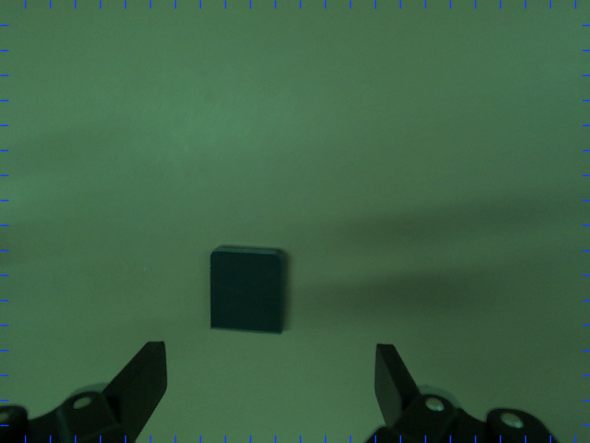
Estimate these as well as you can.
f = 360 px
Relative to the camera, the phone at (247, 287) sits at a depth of 0.34 metres.
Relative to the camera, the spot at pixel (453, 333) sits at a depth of 0.35 metres.
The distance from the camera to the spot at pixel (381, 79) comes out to 0.32 metres.
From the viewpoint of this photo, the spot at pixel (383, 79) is 0.32 metres away.
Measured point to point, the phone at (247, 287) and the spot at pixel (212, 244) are 0.06 metres apart.
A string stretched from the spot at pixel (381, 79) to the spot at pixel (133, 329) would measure 0.35 metres.
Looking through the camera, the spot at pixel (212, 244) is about 0.35 metres away.
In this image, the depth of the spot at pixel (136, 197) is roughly 0.35 metres.
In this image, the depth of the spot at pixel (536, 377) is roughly 0.34 metres.
